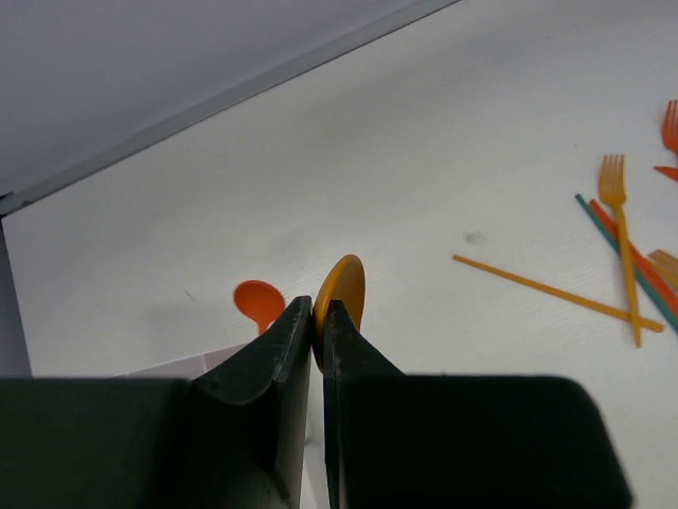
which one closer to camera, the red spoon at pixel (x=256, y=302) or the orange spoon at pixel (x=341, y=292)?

The orange spoon.

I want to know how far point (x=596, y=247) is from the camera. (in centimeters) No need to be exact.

About 38cm.

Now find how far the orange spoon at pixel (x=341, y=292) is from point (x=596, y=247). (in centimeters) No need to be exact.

About 34cm.

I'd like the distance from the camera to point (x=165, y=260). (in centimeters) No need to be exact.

About 45cm.

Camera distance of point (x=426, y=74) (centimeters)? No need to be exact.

About 45cm.

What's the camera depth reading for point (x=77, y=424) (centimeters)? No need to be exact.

About 3cm.

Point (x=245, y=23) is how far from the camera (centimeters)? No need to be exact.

About 43cm.

